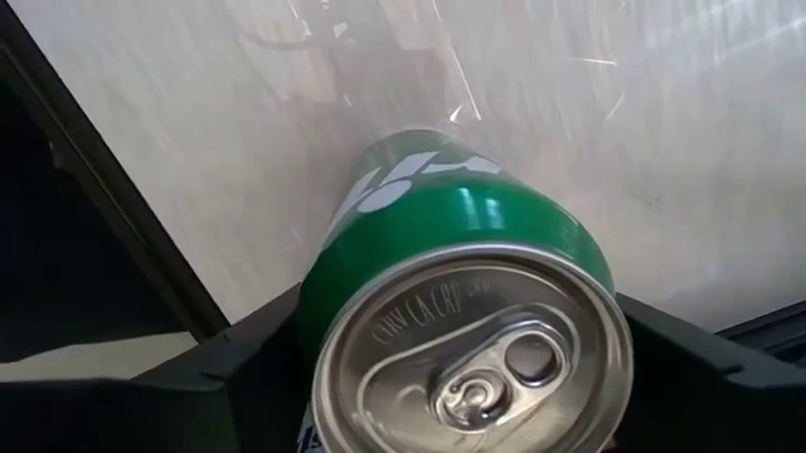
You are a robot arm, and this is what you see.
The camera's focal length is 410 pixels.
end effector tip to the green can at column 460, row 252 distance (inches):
1.8
